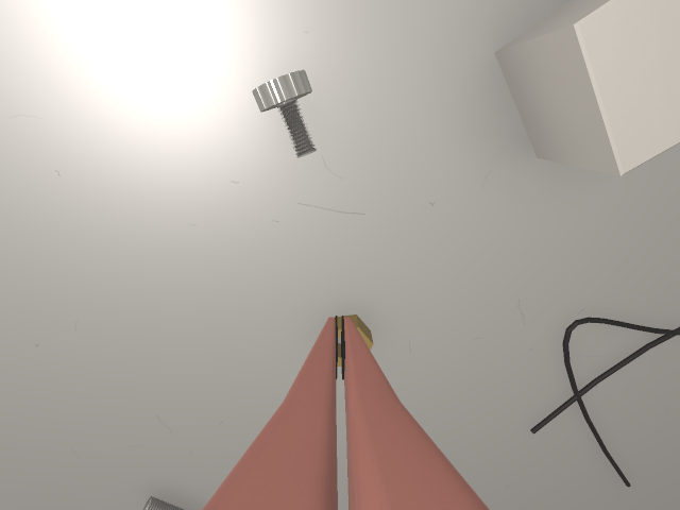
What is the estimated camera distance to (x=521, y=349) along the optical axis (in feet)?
0.715

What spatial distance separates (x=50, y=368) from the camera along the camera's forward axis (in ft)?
0.689

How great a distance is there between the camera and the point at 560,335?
215 mm

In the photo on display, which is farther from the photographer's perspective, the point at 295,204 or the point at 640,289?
the point at 640,289

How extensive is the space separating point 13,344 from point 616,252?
35.5 cm

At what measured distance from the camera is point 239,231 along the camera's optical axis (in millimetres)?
181

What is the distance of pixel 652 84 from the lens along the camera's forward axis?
11.0cm

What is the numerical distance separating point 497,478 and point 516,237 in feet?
0.660

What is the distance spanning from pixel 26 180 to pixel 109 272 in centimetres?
5.7

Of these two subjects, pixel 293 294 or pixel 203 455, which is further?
pixel 203 455

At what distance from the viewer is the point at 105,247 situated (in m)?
0.181

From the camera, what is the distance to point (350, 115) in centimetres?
16.1

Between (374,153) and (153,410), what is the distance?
0.216 metres

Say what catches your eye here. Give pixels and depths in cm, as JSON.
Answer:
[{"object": "bolt", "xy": [283, 96], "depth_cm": 13.6}]

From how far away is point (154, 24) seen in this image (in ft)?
0.474

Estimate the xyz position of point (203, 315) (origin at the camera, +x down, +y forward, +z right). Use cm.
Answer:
(3.5, 20.0, -8.0)

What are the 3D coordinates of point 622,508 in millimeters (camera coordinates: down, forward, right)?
(213, 287, 237)

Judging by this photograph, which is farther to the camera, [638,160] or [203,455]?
[203,455]
